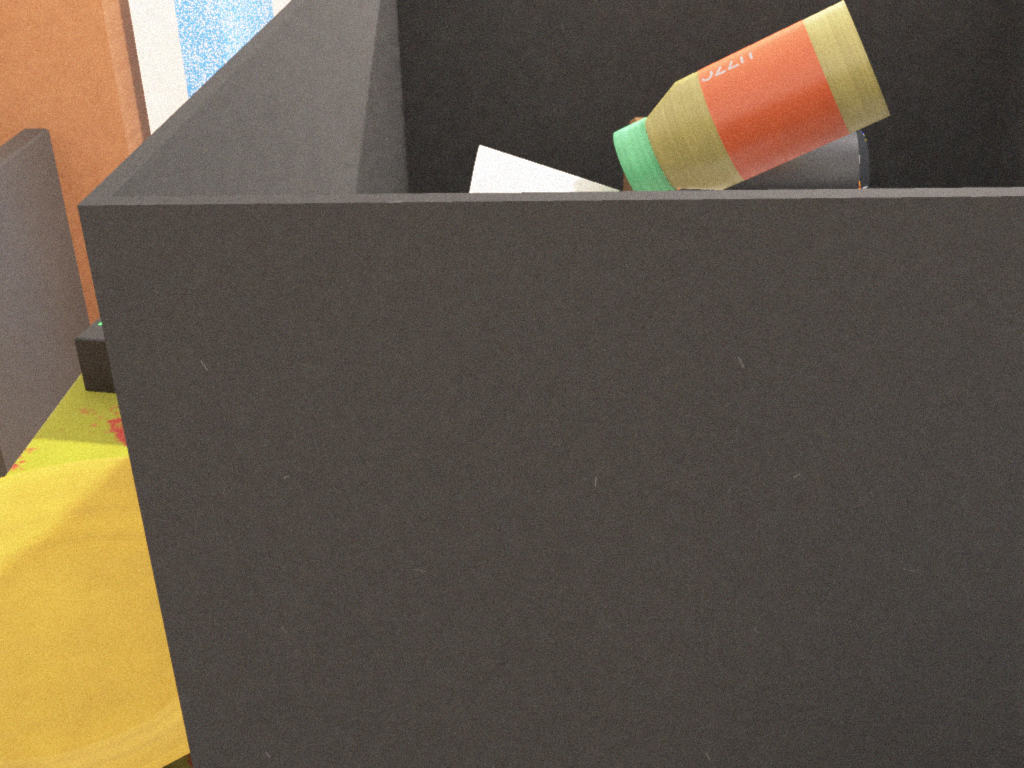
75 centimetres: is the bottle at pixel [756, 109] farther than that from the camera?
no

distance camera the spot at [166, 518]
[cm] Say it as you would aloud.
twenty-one centimetres

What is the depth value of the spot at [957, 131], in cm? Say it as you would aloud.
fifty-seven centimetres

